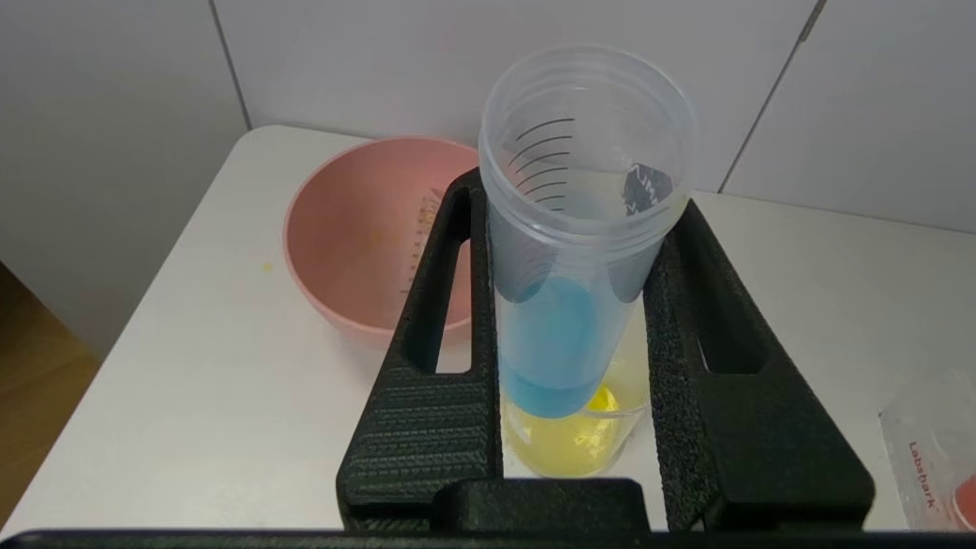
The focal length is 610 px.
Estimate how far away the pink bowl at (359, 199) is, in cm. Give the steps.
Physical size ≈ 12.8 cm
Opposite edges: (320, 312), (407, 137)
Apparent size = √((407 - 320)² + (312 - 137)²) = 195 px
Distance = focal length × physical size / apparent size = 610 × 12.8 / 195 = 40.0 cm
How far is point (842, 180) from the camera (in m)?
0.490
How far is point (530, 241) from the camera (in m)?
0.100
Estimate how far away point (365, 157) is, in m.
0.408
